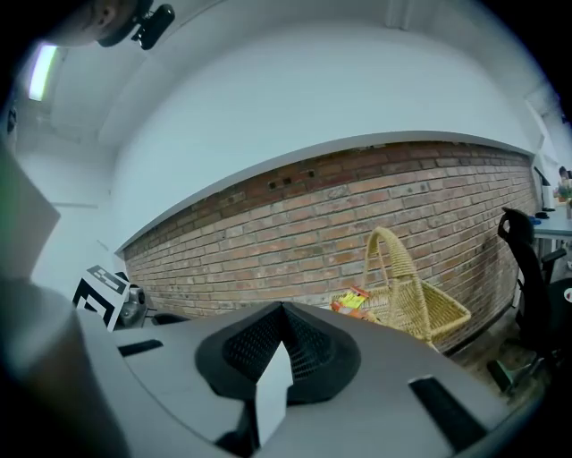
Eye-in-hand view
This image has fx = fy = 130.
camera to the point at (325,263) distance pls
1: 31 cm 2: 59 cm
2
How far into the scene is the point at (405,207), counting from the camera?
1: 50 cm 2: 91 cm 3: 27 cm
1
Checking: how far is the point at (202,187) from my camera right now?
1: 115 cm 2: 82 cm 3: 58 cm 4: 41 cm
3
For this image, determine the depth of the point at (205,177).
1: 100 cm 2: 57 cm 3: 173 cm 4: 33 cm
2
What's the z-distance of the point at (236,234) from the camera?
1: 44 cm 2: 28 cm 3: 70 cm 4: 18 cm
3
